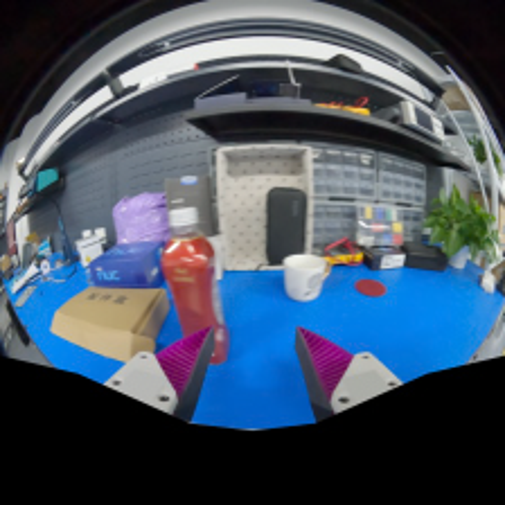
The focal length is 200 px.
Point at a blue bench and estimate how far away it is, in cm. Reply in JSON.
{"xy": [271, 339], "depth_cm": 31.8}
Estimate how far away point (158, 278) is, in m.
0.506
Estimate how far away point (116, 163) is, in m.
0.705
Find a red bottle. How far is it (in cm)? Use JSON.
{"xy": [192, 282], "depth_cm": 21.7}
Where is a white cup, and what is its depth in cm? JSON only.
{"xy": [305, 278], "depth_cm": 38.5}
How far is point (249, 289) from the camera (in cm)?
48.2
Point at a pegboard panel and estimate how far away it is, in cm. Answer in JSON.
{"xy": [260, 204], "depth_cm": 58.4}
